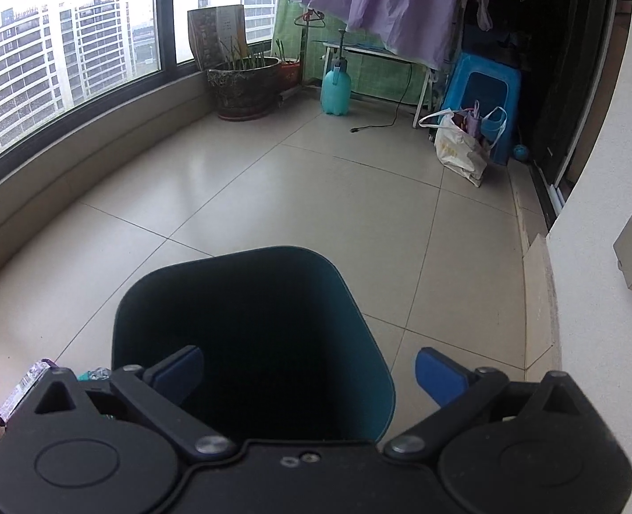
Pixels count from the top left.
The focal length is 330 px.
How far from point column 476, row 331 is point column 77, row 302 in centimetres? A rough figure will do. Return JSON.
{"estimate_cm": 88}
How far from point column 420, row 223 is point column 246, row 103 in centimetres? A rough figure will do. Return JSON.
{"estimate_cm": 93}
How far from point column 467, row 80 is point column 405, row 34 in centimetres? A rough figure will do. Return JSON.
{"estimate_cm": 31}
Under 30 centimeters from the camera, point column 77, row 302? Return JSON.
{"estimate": false}
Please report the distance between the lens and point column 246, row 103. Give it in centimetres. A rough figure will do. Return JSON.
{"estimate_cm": 131}
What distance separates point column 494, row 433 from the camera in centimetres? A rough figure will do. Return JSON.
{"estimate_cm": 5}
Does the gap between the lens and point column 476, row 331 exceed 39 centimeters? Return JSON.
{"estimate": true}
